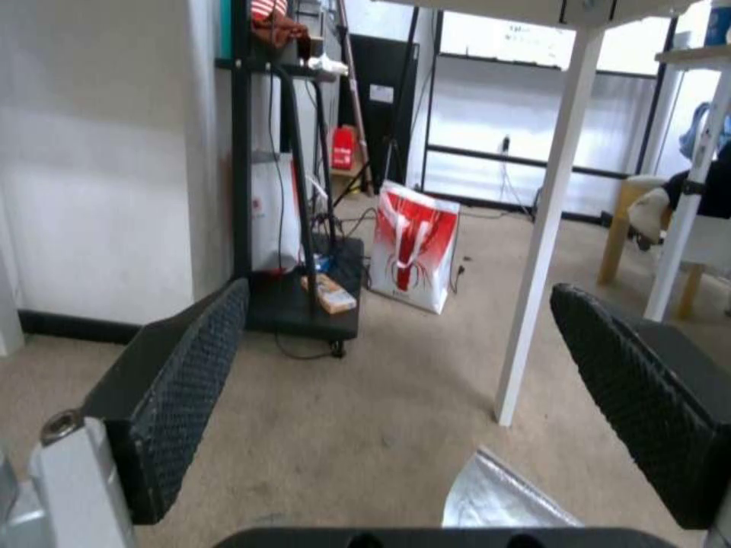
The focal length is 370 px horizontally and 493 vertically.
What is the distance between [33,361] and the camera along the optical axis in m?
0.883

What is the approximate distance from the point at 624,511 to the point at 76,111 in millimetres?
1323

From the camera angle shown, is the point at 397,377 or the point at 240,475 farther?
the point at 397,377

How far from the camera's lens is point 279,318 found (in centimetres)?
102.2

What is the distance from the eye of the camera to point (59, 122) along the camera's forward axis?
2.702 ft

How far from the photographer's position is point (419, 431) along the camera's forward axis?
2.806 feet

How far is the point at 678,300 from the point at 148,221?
2117 millimetres

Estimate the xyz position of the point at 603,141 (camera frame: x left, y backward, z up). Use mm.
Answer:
(-1793, -2772, 761)

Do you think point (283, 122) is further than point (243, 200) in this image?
Yes

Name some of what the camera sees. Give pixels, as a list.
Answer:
- foil (495,498)

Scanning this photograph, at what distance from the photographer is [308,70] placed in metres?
0.944

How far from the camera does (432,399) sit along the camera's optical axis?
3.125 feet

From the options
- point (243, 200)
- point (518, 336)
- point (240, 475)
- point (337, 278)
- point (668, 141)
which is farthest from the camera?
point (668, 141)

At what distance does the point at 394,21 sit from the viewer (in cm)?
253.6

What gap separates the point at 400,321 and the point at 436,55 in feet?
5.486

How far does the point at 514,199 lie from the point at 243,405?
8.522 ft

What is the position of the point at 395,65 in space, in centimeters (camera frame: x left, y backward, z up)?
(-20.2, -255.0, 109.1)

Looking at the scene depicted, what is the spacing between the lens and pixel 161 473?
0.233 ft
